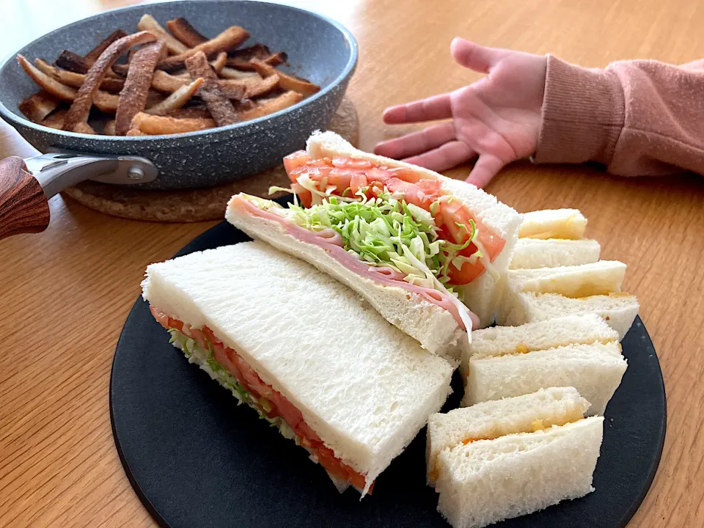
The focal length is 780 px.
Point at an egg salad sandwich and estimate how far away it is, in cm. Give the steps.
Location: (545, 361)
Opposite edges: (460, 367), (622, 356)
Apparent span = sqrt((622 - 460)^2 + (367 - 356)^2) = 162 px
Physical span: about 5.9 cm
Depth = focal length * physical span / apparent span = 780 * 5.9 / 162 = 28.4 cm
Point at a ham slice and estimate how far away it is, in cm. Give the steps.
Location: (356, 262)
Opposite edges: (232, 199), (477, 322)
Apparent span = sqrt((477 - 232)^2 + (322 - 199)^2) = 274 px
Physical span: about 11.0 cm
Depth = focal length * physical span / apparent span = 780 * 11.0 / 274 = 31.3 cm
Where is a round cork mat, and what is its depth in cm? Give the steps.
Location: (197, 198)
Opposite edges: (83, 204), (358, 138)
Apparent span = sqrt((358 - 83)^2 + (204 - 138)^2) = 283 px
Physical span: about 13.8 cm
Depth = focal length * physical span / apparent span = 780 * 13.8 / 283 = 38.0 cm
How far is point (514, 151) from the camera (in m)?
0.409
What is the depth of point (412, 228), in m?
0.310
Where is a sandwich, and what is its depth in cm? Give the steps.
Location: (301, 354)
Opposite edges: (153, 264), (417, 431)
Apparent span = sqrt((417 - 153)^2 + (431 - 264)^2) = 312 px
Physical span: about 11.6 cm
Depth = focal length * physical span / apparent span = 780 * 11.6 / 312 = 29.0 cm
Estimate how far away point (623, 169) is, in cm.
40.1
